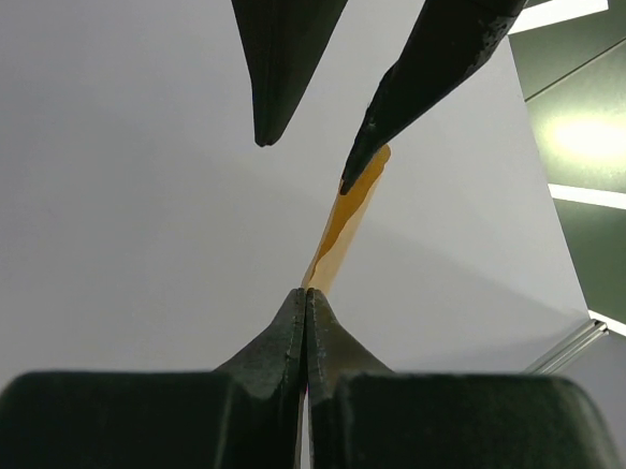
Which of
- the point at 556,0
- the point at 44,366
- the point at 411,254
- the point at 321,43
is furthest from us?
the point at 556,0

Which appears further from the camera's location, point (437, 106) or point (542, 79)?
point (542, 79)

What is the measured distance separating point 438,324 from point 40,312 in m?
0.59

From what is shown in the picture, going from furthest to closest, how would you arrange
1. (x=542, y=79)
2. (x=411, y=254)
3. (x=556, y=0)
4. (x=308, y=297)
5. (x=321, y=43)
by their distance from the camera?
1. (x=542, y=79)
2. (x=556, y=0)
3. (x=411, y=254)
4. (x=321, y=43)
5. (x=308, y=297)

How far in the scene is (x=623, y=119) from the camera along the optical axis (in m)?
1.75

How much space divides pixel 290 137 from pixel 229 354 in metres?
0.33

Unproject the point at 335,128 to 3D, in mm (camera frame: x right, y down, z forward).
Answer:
(31, -145, 579)

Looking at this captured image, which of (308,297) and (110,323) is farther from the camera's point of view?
(110,323)

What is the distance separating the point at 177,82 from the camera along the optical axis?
1.671 feet

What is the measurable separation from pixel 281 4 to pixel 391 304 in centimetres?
58.0

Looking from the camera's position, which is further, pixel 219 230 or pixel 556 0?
pixel 556 0

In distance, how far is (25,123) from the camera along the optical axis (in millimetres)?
471

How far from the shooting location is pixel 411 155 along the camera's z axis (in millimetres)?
610

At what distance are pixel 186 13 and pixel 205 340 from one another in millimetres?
427

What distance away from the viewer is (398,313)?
67.0cm

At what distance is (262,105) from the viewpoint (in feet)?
0.51

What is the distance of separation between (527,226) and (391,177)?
280 millimetres

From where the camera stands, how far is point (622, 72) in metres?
1.71

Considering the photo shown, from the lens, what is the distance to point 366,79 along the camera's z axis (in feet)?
1.90

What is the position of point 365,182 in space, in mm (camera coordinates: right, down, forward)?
(23, -22, 184)

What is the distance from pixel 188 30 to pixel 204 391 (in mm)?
548

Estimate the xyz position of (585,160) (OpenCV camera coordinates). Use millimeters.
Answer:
(1230, -334, 1901)

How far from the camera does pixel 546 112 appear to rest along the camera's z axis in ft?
6.40
